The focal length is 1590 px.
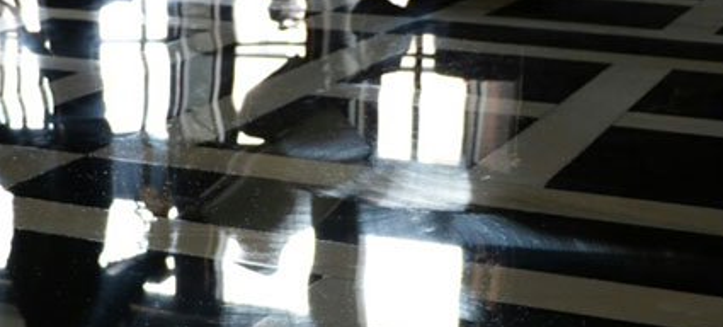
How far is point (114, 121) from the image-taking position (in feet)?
6.27

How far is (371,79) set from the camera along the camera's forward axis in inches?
86.3

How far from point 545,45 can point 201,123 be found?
0.77m

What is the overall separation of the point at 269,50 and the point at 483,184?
2.78 feet

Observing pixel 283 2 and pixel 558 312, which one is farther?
pixel 283 2

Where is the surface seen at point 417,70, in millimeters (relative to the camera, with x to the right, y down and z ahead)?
(79, -132, 2267)

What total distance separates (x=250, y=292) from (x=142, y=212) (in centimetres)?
26

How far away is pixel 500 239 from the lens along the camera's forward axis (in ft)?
4.77

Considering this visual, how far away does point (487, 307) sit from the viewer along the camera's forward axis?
1.27 metres

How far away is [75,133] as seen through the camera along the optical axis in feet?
6.02

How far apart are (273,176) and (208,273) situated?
0.33 metres

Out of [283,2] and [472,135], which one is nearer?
[472,135]

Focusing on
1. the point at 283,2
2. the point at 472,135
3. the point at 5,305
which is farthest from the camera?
the point at 283,2

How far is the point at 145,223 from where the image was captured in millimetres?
1477

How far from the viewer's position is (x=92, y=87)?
6.93 feet

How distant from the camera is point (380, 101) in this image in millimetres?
2044

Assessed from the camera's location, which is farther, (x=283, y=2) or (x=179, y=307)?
(x=283, y=2)

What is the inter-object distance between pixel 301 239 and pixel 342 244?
0.04 meters

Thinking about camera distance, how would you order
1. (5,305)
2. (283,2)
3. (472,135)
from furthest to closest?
(283,2) → (472,135) → (5,305)

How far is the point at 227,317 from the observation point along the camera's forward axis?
123 cm

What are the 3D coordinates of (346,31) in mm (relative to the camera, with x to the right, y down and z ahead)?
(-25, -215, 2598)

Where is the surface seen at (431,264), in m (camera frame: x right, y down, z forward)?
(0.06, 0.09, 1.37)

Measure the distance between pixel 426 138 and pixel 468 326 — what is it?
63 cm
